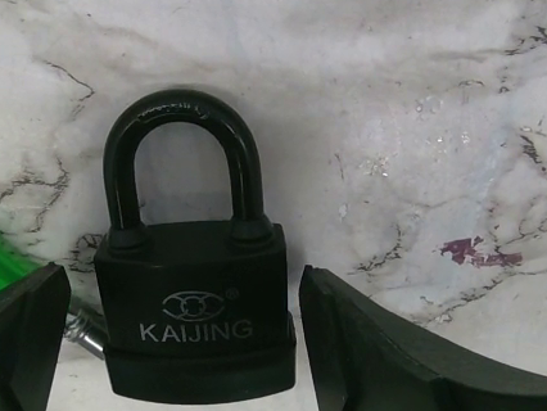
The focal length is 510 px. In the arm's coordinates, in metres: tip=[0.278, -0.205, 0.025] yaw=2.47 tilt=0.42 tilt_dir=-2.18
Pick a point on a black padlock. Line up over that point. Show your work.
Black padlock: at (191, 312)
Spot straight below the gripper: (183, 279)
Offset right in the image ≈ 0.003 m
Offset up in the image ≈ -0.001 m
Image right, in the arm's axes = (cos(yaw), sin(yaw)) = (cos(2.47), sin(2.47)) = (-0.783, 0.622)
Image up, in the arm's axes = (-sin(yaw), cos(yaw)) = (-0.622, -0.783)
Move = offset right × image right + offset up × image up = 0.003 × (-0.783, 0.622) + (-0.001) × (-0.622, -0.783) = (-0.002, 0.003) m
Target = tip + move = (0.278, -0.205) + (-0.002, 0.003) = (0.276, -0.202) m
Distance to move = √((-0.002)² + 0.003²) = 0.004 m
Lined up already (within 0.02 m)? 0.004 < 0.02, so yes
